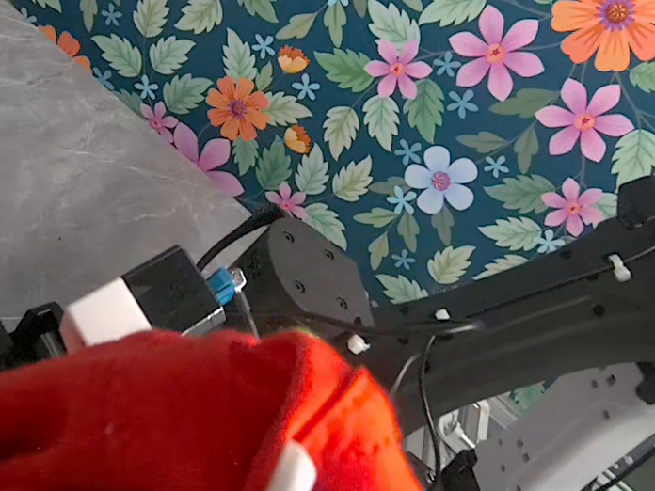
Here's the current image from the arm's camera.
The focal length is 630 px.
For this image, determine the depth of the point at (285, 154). Roughly 85.1 cm.
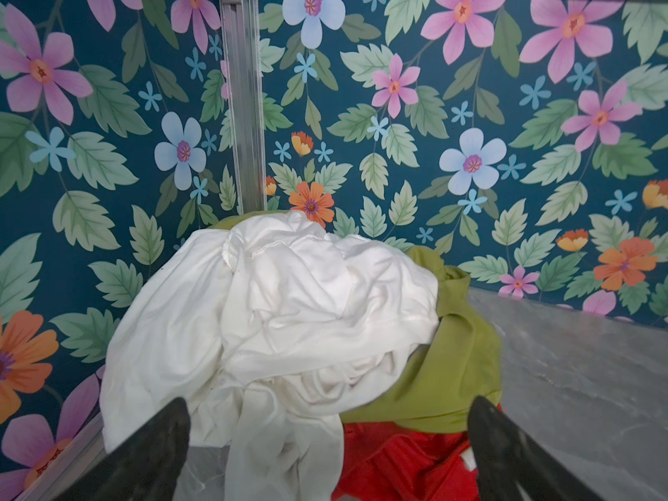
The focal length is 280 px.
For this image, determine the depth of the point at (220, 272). Roughly 26.2 cm.
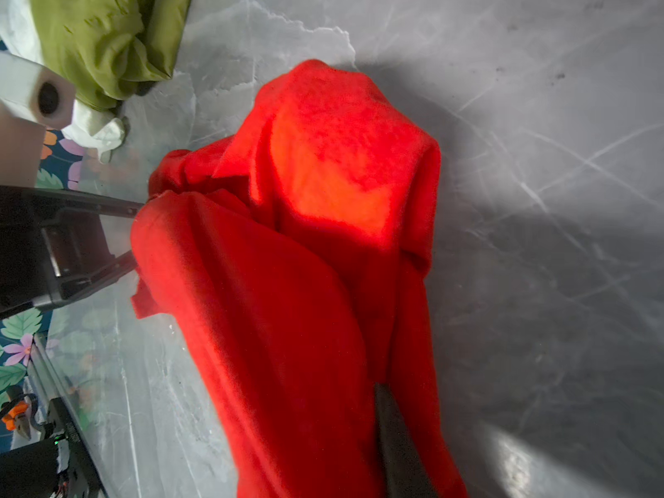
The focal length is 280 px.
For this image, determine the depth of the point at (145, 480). Roughly 28.8 cm.
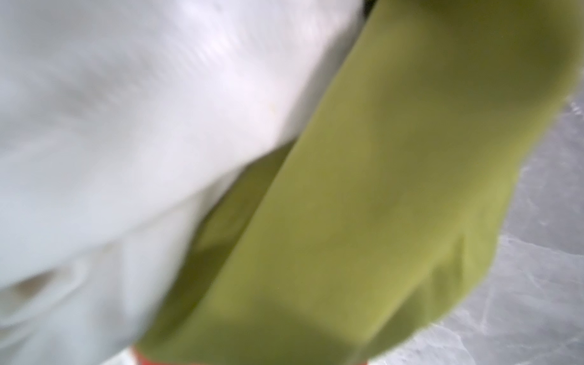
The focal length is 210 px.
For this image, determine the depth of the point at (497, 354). Roughly 12.5 cm.
